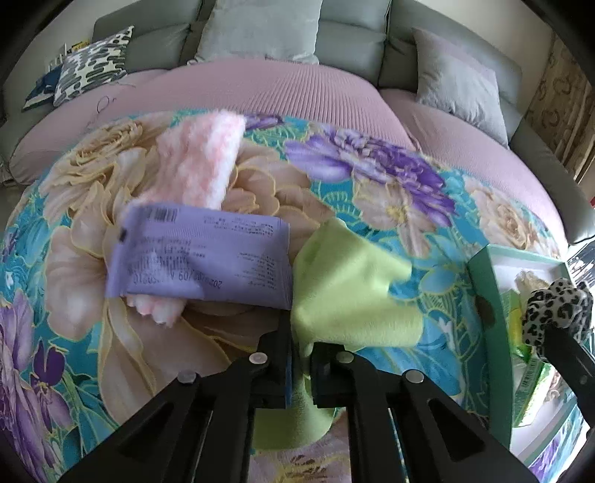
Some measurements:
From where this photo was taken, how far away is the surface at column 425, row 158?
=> 27.0 cm
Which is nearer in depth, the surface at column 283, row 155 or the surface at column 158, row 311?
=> The surface at column 158, row 311
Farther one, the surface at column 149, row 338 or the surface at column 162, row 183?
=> The surface at column 162, row 183
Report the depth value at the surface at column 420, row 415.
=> 4.7 cm
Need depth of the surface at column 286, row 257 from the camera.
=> 13.0 cm
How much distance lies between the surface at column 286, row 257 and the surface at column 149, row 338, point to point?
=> 10.1 cm
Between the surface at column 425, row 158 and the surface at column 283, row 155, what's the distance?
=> 21.1 cm
